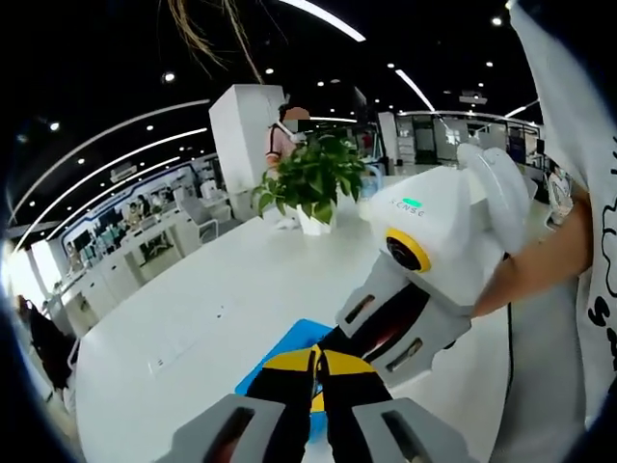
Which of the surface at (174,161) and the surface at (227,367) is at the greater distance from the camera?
surface at (174,161)
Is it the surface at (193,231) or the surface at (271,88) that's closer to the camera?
surface at (193,231)
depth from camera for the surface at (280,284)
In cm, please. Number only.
53.2
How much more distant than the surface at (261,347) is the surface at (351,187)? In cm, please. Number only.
29.2
